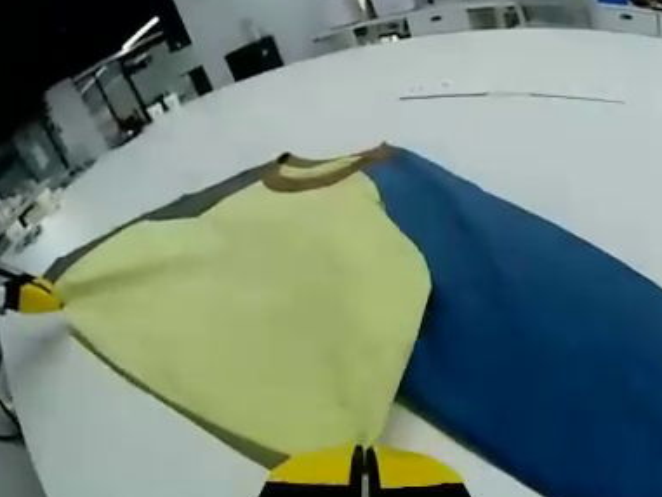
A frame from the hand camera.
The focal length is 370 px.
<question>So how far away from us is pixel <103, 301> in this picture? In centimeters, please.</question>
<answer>29.8cm</answer>
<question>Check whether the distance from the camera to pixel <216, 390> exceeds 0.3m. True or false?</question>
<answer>false</answer>
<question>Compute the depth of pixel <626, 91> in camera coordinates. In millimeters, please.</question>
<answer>314mm</answer>
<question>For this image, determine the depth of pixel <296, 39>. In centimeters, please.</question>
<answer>265.6cm</answer>
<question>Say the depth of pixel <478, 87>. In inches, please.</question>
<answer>16.6in</answer>
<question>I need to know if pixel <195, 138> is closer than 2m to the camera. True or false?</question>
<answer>true</answer>
